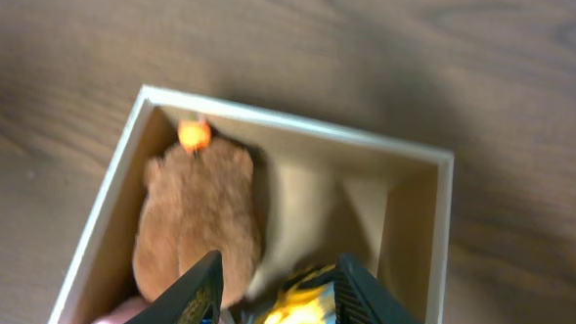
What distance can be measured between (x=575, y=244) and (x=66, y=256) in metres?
0.426

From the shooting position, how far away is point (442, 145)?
29.4 cm

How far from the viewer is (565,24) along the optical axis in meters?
0.334

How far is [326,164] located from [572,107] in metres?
0.255

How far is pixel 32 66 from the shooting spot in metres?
0.298

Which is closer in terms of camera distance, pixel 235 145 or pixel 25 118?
pixel 235 145

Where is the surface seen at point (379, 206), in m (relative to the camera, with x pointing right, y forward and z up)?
(0.079, 0.275, -0.038)

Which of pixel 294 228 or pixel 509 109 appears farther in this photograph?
pixel 509 109

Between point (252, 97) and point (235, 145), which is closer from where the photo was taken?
point (235, 145)

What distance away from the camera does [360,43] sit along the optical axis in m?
0.319

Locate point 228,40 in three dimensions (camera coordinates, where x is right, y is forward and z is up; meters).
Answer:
(-0.060, 0.314, 0.121)

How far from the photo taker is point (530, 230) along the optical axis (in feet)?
0.906

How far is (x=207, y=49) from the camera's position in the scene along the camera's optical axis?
310mm

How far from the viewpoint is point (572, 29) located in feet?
1.093

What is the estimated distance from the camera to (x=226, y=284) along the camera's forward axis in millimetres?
186

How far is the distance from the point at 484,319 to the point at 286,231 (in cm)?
17.2

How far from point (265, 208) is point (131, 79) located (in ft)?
0.584

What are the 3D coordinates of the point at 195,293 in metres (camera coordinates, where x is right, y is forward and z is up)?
(-0.021, 0.070, -0.029)

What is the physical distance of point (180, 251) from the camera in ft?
0.544

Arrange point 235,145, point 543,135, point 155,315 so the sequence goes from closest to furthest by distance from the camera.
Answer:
point 155,315 → point 235,145 → point 543,135

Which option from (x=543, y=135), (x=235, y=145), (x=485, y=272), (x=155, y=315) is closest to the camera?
(x=155, y=315)

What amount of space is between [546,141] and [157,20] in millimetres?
393

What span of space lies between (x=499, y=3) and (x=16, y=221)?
509 millimetres
